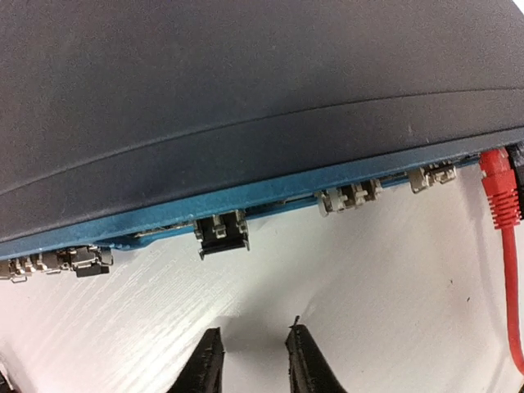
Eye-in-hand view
Excluding the object nearer the left edge of the view, which one remains, the red plug at (x=499, y=184) or the short black connector at (x=222, y=233)? the red plug
If a person looks straight into the lens, is the red plug at (x=499, y=184) on their left side relative to the short black connector at (x=222, y=233)? yes
